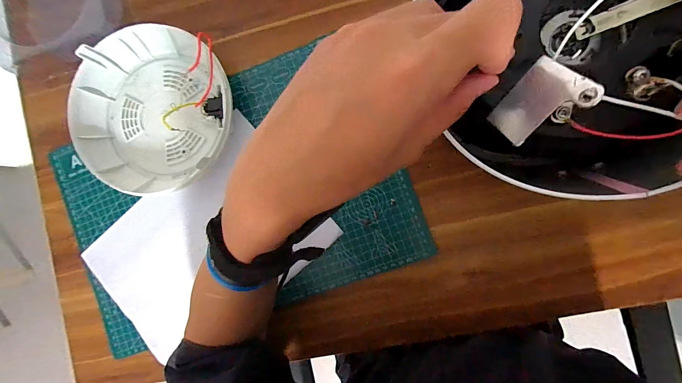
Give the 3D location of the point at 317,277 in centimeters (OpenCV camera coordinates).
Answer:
(-2.9, 10.8, 35.9)

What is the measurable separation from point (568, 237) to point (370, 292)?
9.36 inches

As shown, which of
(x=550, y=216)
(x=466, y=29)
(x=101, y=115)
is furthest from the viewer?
(x=101, y=115)

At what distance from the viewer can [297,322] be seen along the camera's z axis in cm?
35.5

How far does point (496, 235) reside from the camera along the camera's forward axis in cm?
33.8

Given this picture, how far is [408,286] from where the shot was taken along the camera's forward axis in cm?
35.1

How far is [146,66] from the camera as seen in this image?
1.240ft

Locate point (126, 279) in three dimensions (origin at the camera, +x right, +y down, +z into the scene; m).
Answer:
(-0.292, 0.120, 0.390)

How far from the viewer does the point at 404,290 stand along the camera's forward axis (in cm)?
35.3

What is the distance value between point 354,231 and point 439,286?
12.2cm

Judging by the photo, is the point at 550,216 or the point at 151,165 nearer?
the point at 550,216

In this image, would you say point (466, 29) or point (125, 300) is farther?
point (125, 300)

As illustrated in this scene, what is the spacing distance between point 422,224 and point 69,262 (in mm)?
519

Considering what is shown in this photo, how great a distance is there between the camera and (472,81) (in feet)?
0.51

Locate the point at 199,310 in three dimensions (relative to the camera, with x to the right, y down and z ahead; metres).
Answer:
(-0.126, 0.106, 0.256)

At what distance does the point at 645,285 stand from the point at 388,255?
28.4 centimetres

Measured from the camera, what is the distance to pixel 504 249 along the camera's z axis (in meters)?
0.34

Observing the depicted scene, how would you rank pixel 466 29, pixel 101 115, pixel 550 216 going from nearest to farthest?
pixel 466 29 < pixel 550 216 < pixel 101 115

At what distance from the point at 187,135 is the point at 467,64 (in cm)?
34.9

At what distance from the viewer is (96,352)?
0.44 meters

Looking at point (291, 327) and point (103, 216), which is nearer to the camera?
point (291, 327)

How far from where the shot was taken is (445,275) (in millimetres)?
346

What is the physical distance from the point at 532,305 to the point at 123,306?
0.52 meters
